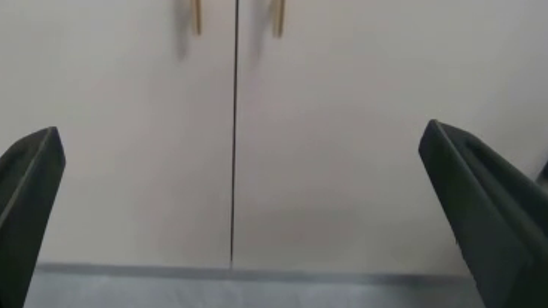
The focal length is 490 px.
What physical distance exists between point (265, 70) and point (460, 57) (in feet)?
0.655

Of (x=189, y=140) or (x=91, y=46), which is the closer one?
(x=91, y=46)

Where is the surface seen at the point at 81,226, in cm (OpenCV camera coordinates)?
(-28.8, 10.9, 69.4)

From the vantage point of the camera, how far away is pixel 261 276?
0.882 meters

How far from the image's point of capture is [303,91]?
547 millimetres

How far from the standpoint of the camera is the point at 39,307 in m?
0.797

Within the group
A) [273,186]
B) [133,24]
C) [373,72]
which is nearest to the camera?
[133,24]

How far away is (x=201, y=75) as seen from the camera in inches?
20.66

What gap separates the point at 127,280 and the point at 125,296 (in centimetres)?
3.3

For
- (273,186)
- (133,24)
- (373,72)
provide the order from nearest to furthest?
(133,24) → (373,72) → (273,186)

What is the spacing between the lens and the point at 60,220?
682 millimetres

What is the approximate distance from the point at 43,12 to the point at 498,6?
44.0cm

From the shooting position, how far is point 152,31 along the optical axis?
19.08 inches

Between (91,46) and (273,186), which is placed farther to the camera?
(273,186)

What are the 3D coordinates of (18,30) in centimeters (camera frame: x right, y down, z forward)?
(-26.4, -12.8, 47.2)

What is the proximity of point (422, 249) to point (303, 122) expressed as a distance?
315 millimetres

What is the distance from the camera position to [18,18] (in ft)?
1.520

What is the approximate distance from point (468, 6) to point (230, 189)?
348 millimetres

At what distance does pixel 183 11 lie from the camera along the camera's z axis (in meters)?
0.472

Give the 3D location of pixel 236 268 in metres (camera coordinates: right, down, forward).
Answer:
(-0.064, 0.185, 0.783)

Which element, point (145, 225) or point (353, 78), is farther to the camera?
point (145, 225)

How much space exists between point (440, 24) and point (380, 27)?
57 millimetres

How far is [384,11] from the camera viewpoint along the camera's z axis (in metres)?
0.486
